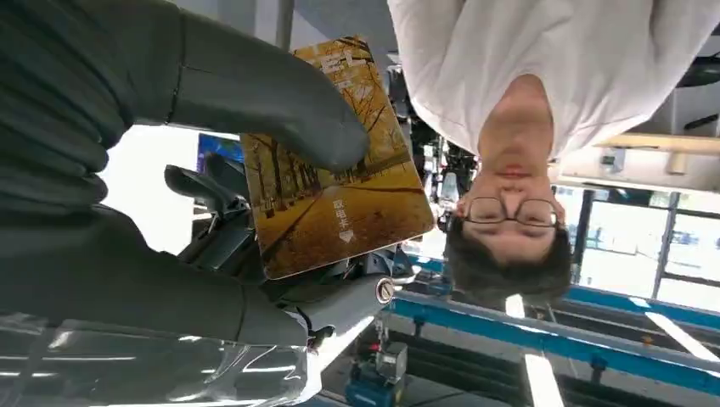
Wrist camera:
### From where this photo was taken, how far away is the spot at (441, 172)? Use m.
roughly 4.470 m

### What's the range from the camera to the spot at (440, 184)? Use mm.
roughly 4429 mm

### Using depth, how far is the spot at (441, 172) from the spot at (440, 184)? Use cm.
roughly 15.6 cm

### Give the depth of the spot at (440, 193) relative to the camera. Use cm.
roughly 440.5 cm

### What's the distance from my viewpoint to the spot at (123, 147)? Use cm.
roughly 323.1 cm

